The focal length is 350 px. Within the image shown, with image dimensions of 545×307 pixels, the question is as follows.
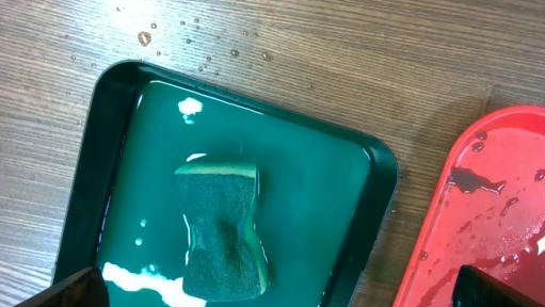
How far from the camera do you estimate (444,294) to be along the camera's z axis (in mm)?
247

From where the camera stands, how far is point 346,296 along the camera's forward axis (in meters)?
0.222

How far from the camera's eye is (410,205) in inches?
9.56

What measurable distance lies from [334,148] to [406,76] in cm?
6.9

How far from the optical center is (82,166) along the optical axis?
0.218 meters

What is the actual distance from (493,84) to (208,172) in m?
0.198

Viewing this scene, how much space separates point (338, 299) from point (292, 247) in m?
0.047

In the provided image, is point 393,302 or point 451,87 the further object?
point 393,302

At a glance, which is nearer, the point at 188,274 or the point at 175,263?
the point at 188,274

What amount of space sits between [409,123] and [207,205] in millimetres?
146

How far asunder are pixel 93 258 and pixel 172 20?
0.603 feet

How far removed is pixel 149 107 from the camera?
245 millimetres

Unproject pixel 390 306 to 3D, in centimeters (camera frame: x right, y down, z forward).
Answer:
(8.9, 11.5, 25.4)

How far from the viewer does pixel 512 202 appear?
0.768ft

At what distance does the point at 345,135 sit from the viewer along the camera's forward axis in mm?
237

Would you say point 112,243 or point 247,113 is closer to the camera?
point 247,113

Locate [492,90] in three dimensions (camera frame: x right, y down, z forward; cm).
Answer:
(14.9, -4.3, 23.0)

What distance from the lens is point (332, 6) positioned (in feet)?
0.759

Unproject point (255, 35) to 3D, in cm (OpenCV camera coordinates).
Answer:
(-1.1, -8.0, 23.7)

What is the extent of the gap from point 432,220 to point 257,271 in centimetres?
12.4

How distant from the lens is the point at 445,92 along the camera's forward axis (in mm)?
232
